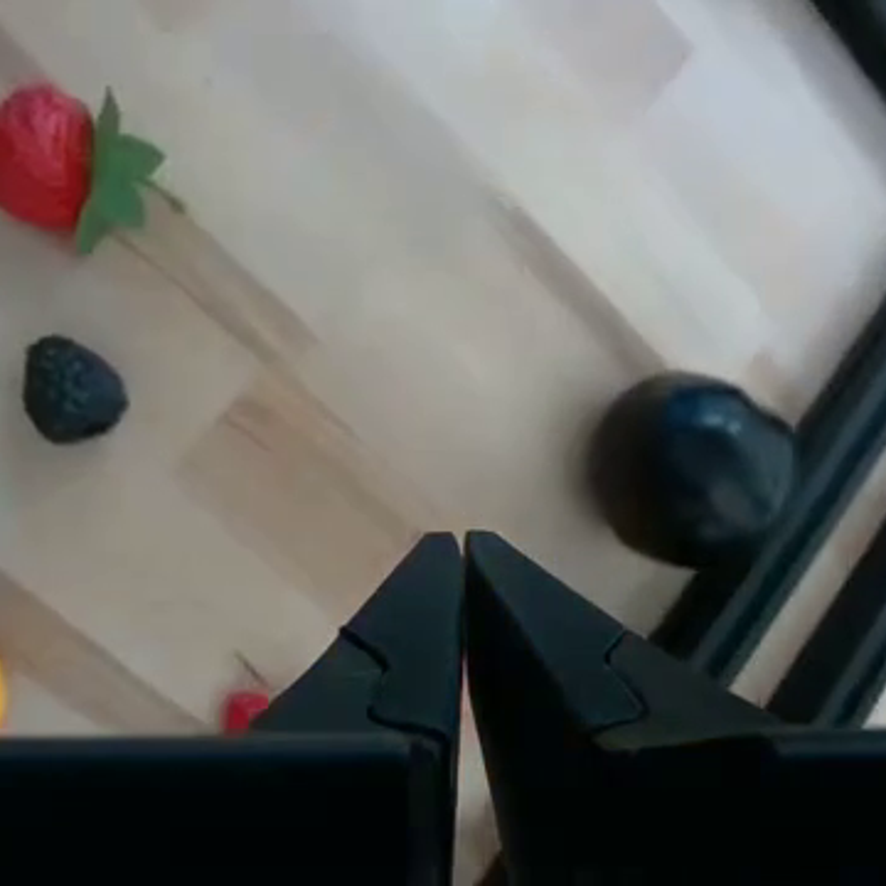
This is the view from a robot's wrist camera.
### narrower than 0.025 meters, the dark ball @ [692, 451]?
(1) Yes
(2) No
(2)

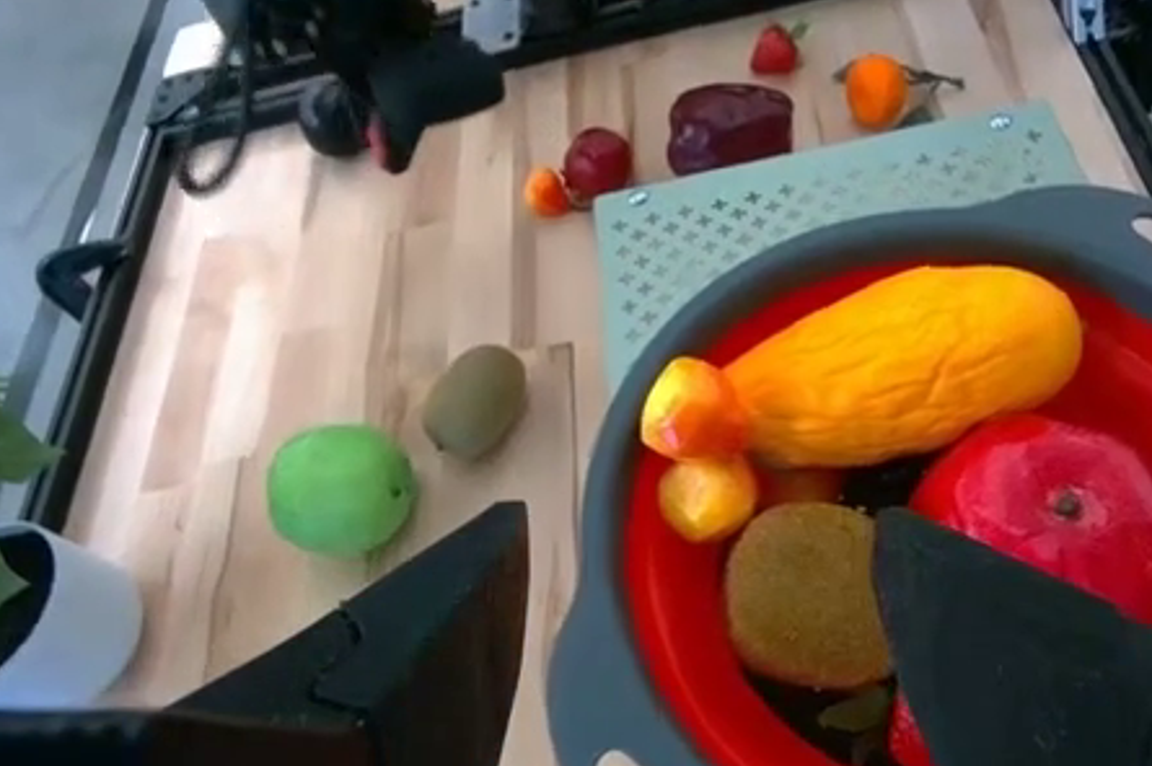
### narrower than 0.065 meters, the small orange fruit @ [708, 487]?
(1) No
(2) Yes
(2)

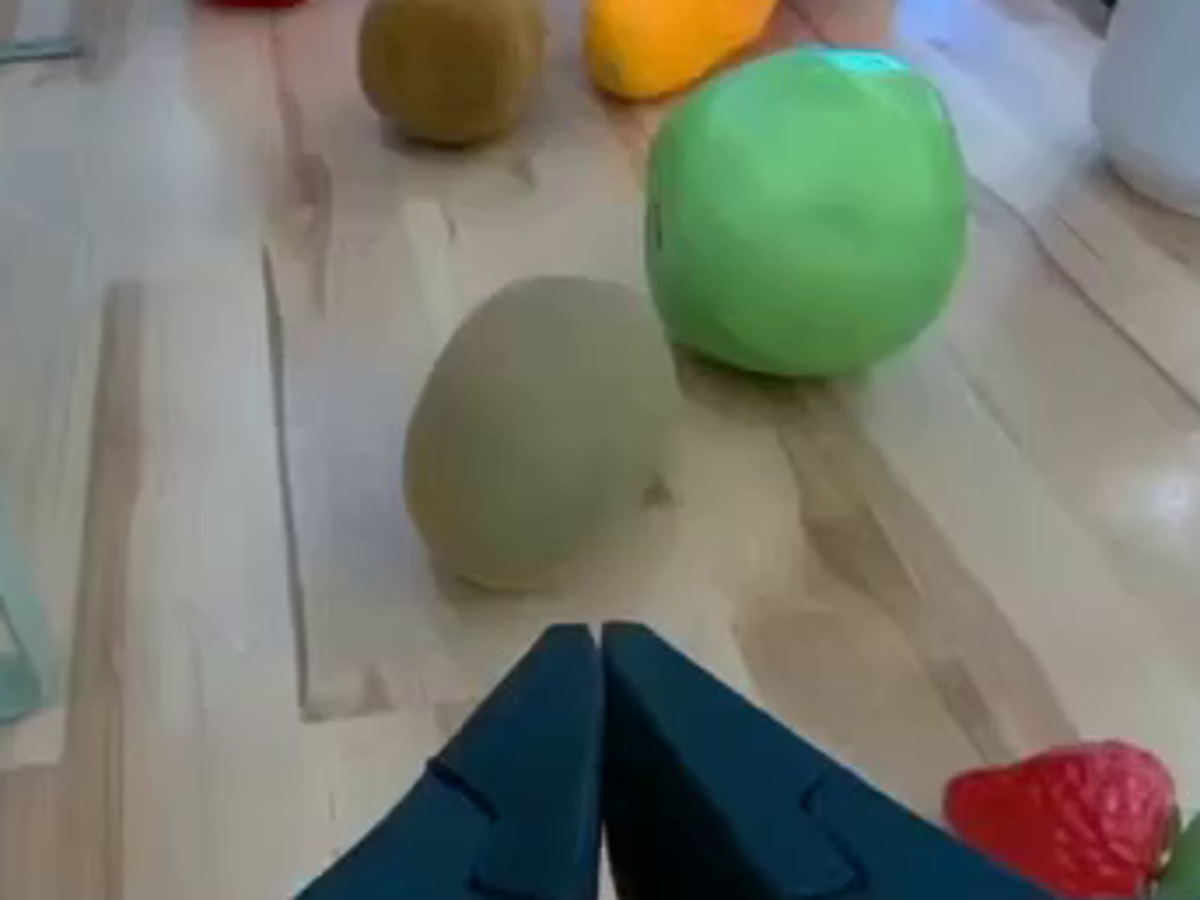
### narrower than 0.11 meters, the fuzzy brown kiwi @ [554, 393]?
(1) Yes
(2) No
(1)

